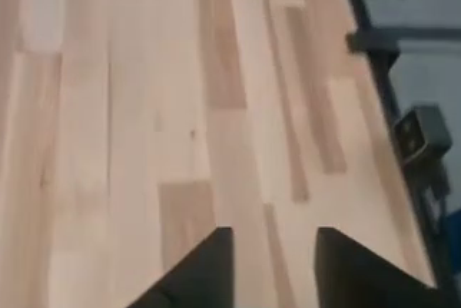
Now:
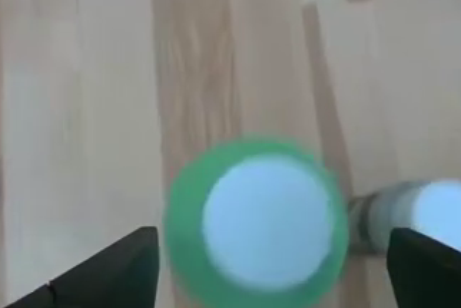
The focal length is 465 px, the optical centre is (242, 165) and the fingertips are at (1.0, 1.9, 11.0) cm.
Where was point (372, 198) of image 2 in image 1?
out of view
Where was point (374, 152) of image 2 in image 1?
[314, 306]
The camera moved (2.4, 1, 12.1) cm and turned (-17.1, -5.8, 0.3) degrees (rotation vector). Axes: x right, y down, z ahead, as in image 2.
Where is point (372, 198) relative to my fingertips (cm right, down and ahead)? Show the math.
Same point in image 1: out of view, so can't triangulate
Depth by eye ≈ 20.5 cm
Right of the camera = (x − centre x) × depth ÷ focal length = (372 − 242) × 20.5 ÷ 465 = 5.7 cm
Down from the camera = (y − centre y) × depth ÷ focal length = (198 − 165) × 20.5 ÷ 465 = 1.5 cm
Offset = (right, down, depth) − fingertips = (5.7, 1.5, 20.5) − (1.0, 1.9, 11.0) = (4.7, -0.4, 9.5) cm
Is that point where the fingertips would close? no
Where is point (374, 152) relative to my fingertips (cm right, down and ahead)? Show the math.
Same point in image 1: (314, 306)
Lens distortion: small, but the parallax is too slight for a reliable depth
Depth by eye ≈ 26.8 cm
Right of the camera = (x − centre x) × depth ÷ focal length = (374 − 242) × 26.8 ÷ 465 = 7.6 cm
Down from the camera = (y − centre y) × depth ÷ focal length = (152 − 165) × 26.8 ÷ 465 = -0.7 cm
Offset = (right, down, depth) − fingertips = (7.6, -0.7, 26.8) − (1.0, 1.9, 11.0) = (6.6, -2.6, 15.8) cm
Is that point where the fingertips would close? no
